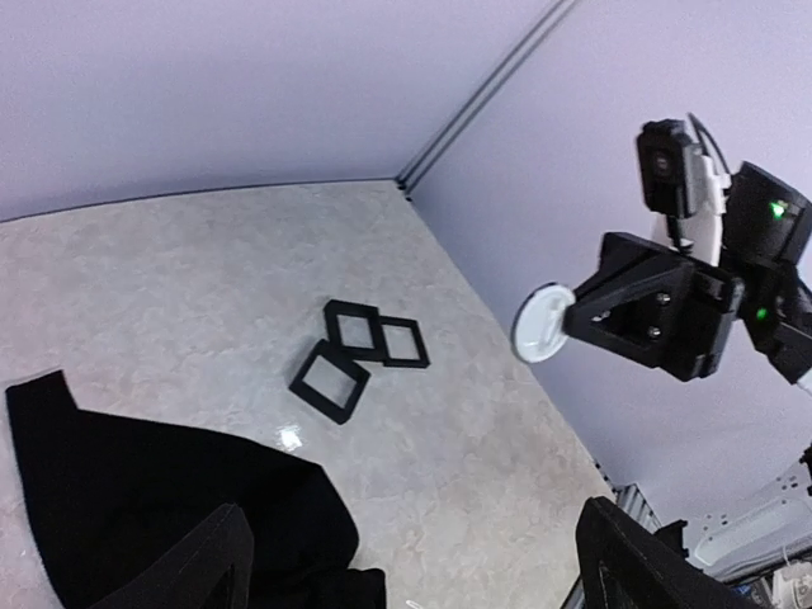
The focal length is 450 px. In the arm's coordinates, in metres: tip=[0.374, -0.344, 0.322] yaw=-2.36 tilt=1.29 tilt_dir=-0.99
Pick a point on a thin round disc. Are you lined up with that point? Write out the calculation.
Thin round disc: at (539, 336)
Going straight down, the gripper lands at: (186, 592)
Error right in the picture ≈ 0.087 m
Error up in the picture ≈ 0.109 m
Picture right, in the arm's axes = (cos(yaw), sin(yaw)) = (cos(-2.36), sin(-2.36)) = (-0.710, -0.704)
Picture up, in the arm's axes = (-sin(yaw), cos(yaw)) = (0.704, -0.710)
Move = error right · picture right + error up · picture up = 0.087 · (-0.710, -0.704) + 0.109 · (0.704, -0.710) = (0.015, -0.139) m
New position = tip + move = (0.374, -0.344) + (0.015, -0.139) = (0.389, -0.483) m
Length of the move = √(0.015² + (-0.139)²) = 0.140 m
Lined up (within 0.02 m)? 0.140 ≥ 0.02, so no
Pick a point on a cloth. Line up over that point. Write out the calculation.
Cloth: at (117, 487)
Going straight down, the gripper lands at: (186, 592)
Error right in the picture ≈ -0.075 m
Error up in the picture ≈ 0.065 m
Picture right, in the arm's axes = (cos(yaw), sin(yaw)) = (cos(-2.36), sin(-2.36)) = (-0.710, -0.704)
Picture up, in the arm's axes = (-sin(yaw), cos(yaw)) = (0.704, -0.710)
Move = error right · picture right + error up · picture up = -0.075 · (-0.710, -0.704) + 0.065 · (0.704, -0.710) = (0.099, 0.007) m
New position = tip + move = (0.374, -0.344) + (0.099, 0.007) = (0.473, -0.337) m
Length of the move = √(0.099² + 0.007²) = 0.099 m
Lined up already (within 0.02 m)? 0.099 ≥ 0.02, so no
